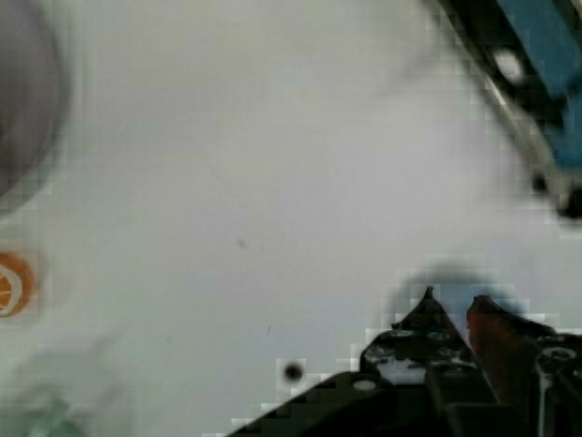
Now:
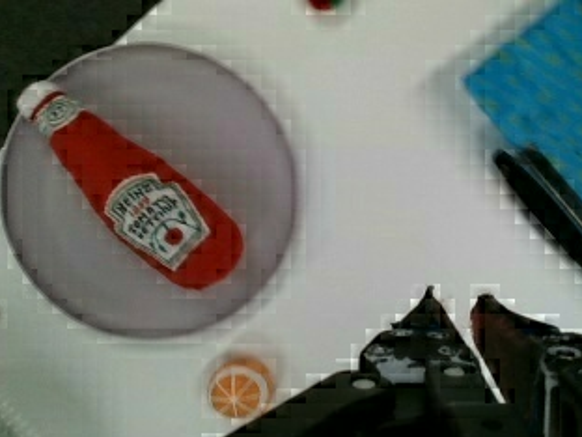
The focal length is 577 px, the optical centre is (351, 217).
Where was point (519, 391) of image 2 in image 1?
on the gripper
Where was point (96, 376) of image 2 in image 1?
out of view
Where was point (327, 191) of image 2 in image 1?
[565, 301]
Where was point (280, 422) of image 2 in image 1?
on the gripper
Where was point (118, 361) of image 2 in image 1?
out of view
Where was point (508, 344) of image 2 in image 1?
on the gripper
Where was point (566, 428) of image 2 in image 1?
on the gripper
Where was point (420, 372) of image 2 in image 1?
on the gripper
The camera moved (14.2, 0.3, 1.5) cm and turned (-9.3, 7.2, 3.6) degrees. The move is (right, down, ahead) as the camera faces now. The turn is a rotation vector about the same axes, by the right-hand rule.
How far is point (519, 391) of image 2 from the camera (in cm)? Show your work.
Same point in image 1: it moves with the camera, so can't triangulate
Estimated depth: about 14.1 cm
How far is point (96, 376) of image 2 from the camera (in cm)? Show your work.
Same point in image 1: out of view, so can't triangulate
Estimated depth: about 50.5 cm
